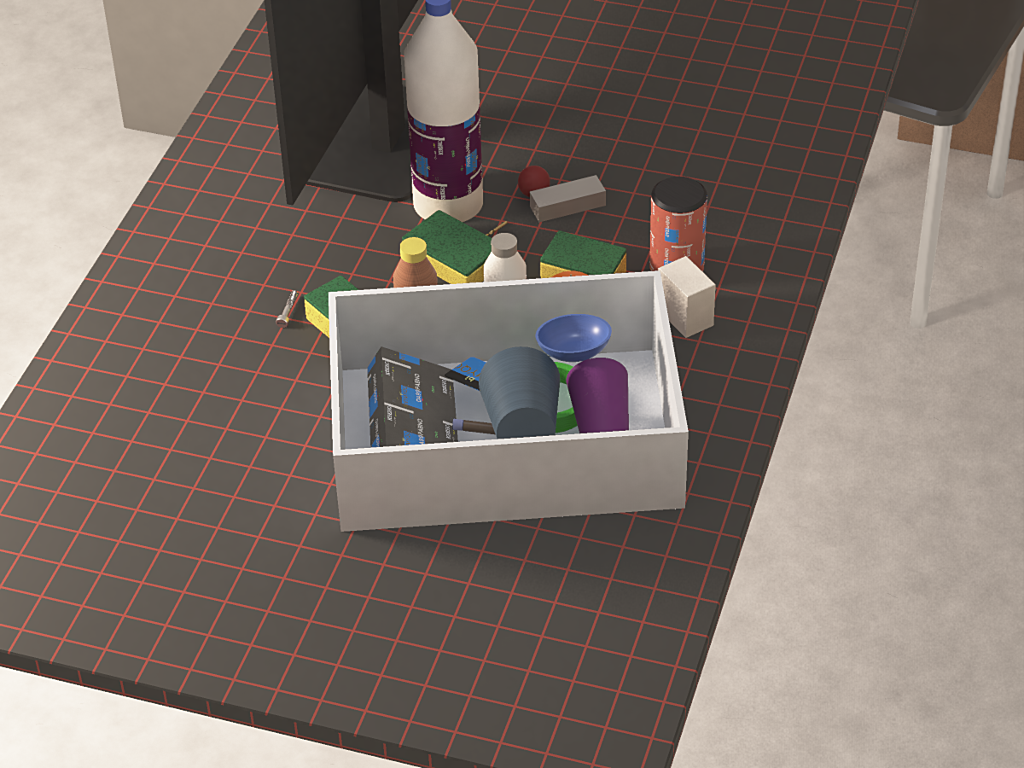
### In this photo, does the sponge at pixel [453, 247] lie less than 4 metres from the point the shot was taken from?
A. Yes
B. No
A

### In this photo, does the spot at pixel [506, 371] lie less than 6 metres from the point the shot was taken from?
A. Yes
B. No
A

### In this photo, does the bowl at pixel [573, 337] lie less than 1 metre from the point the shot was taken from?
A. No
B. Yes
A

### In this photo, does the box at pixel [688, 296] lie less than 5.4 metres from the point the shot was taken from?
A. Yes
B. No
A

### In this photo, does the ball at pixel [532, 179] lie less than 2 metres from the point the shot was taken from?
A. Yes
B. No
B

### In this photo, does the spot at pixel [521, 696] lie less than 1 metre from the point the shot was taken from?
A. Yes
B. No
B

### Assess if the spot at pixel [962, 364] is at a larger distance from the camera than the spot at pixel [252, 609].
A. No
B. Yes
B

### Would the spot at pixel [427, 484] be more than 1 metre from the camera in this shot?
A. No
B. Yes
B

